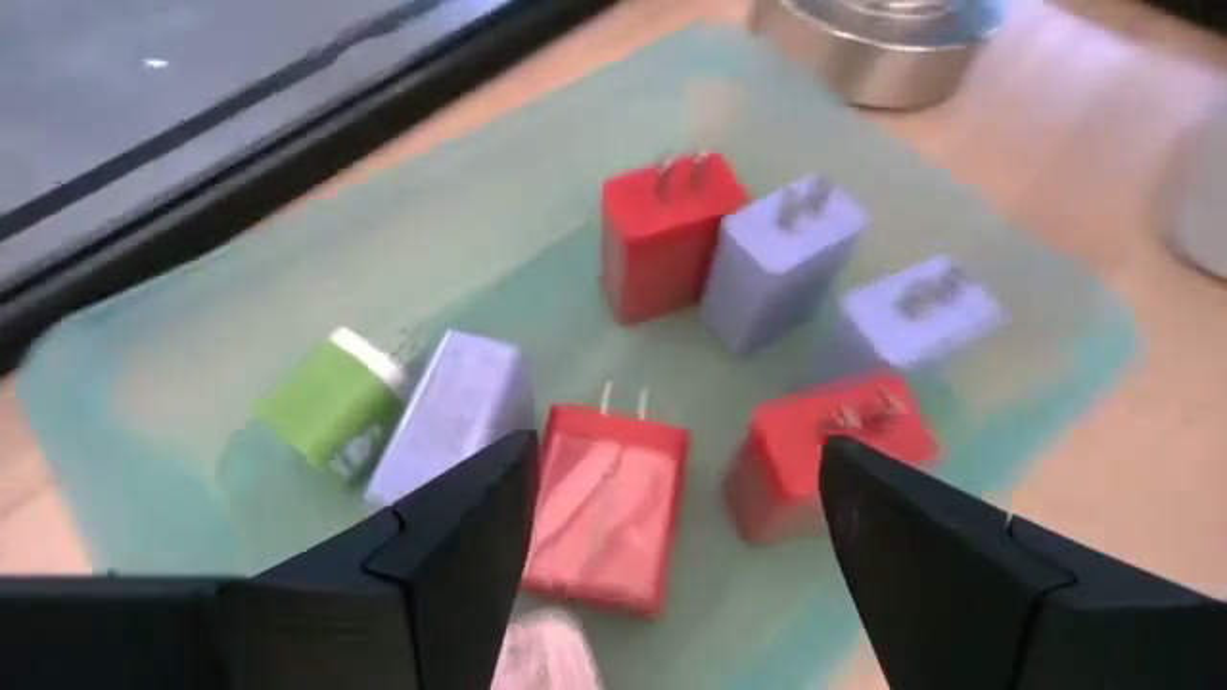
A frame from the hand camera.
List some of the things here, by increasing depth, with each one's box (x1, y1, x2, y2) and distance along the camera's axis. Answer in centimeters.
- red plug adapter: [725, 372, 939, 544]; 17.0 cm
- red plug adapter: [521, 404, 688, 619]; 18.2 cm
- red plug adapter: [602, 153, 750, 324]; 20.4 cm
- translucent teal tray: [19, 27, 1133, 690]; 22.2 cm
- black framed panel: [0, 0, 615, 370]; 25.3 cm
- round metal container: [752, 0, 1003, 109]; 30.0 cm

